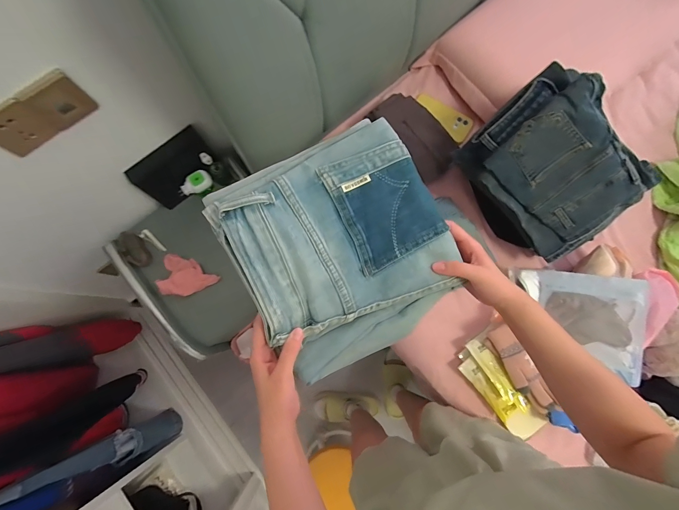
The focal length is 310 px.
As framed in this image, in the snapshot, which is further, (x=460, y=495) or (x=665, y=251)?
(x=665, y=251)

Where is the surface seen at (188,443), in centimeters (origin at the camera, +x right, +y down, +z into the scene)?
(-56.3, 70.3, 116.9)

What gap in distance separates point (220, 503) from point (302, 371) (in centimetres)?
113.7

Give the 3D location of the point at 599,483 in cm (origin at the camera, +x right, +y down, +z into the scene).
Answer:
(20.7, 18.1, 24.9)

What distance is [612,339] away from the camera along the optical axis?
2.078ft

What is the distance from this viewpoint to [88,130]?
2.831ft

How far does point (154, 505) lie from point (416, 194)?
1295mm

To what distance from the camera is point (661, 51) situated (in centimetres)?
85.0

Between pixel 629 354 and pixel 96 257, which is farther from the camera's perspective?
pixel 96 257

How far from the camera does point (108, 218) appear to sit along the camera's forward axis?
962 millimetres

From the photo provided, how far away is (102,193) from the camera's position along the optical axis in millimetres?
932

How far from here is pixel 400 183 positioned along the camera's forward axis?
37.6cm

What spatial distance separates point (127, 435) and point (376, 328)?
0.948 m

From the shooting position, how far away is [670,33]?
0.837m

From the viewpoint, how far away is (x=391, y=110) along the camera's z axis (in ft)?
2.543

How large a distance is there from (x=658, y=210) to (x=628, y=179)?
33.0 centimetres

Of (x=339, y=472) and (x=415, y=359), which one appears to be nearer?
(x=415, y=359)

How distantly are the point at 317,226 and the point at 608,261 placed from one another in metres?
0.682

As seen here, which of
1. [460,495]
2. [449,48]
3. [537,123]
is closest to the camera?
[460,495]

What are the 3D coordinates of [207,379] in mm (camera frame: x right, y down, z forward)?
(-552, 520, 1310)

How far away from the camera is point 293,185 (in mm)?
362

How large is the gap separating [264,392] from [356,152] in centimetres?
29.1

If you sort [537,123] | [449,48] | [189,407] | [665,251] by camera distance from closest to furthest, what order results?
[537,123], [665,251], [449,48], [189,407]
